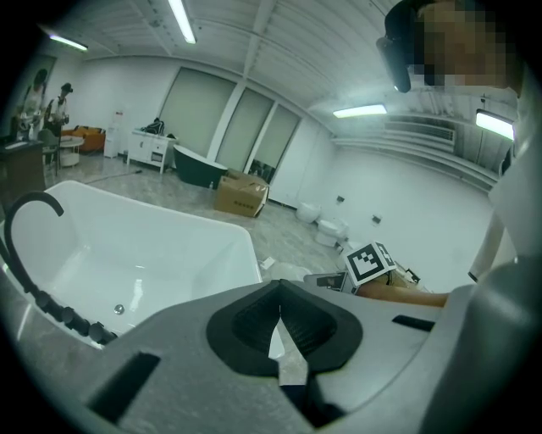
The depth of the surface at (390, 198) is 2.07 metres.
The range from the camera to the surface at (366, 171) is 2.65 metres.
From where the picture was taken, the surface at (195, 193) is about 2.17 metres away.
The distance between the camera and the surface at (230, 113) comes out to 2.52 metres.
